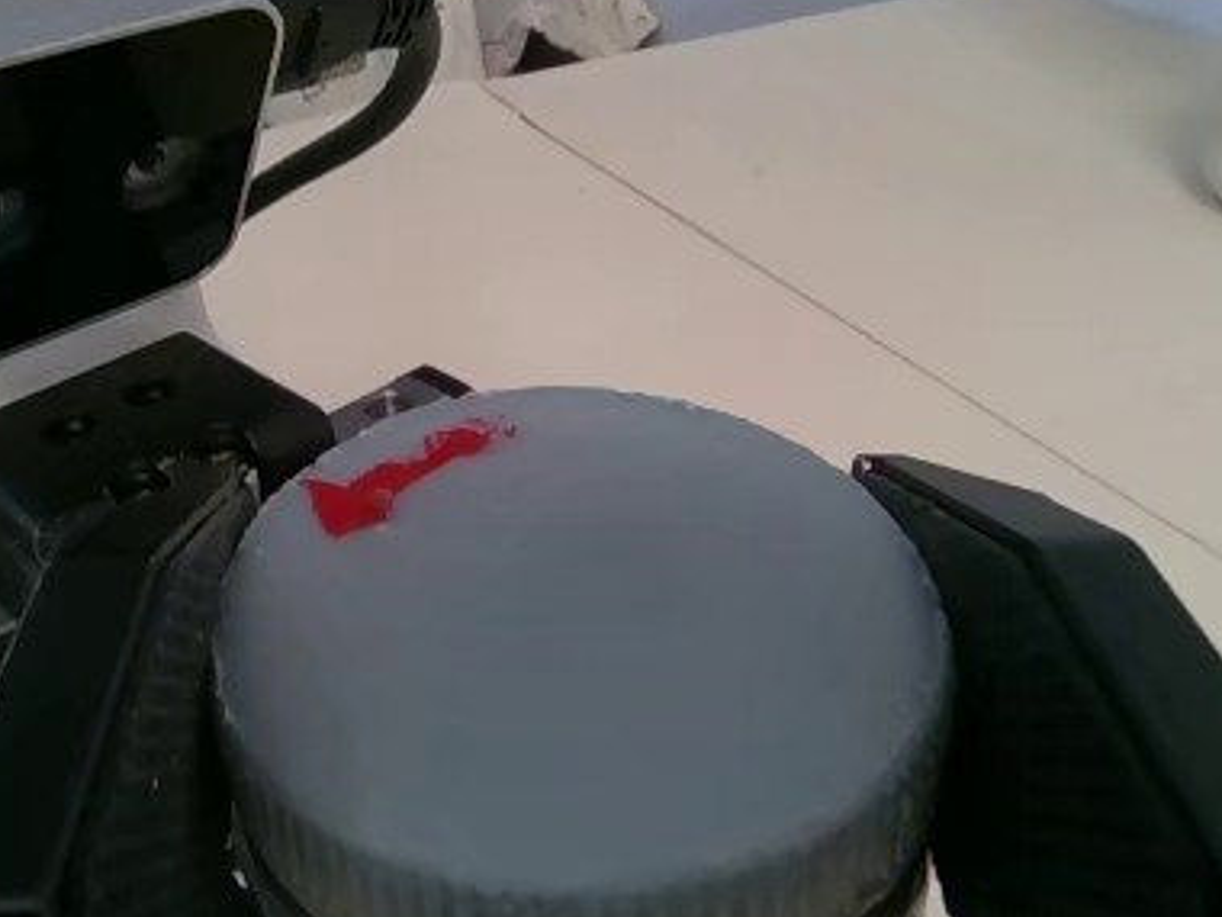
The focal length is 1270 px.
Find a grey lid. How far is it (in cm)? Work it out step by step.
Pixel: (586, 728)
Edges: (220, 696), (947, 696)
Size in pixels = 947 - 220 = 727 px
Actual size: about 4.4 cm
Distance from the camera = focal length * actual size / size in pixels = 1270 * 4.4 / 727 = 7.7 cm
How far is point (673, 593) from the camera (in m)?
0.08
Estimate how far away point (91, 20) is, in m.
0.11
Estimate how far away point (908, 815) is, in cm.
7.2
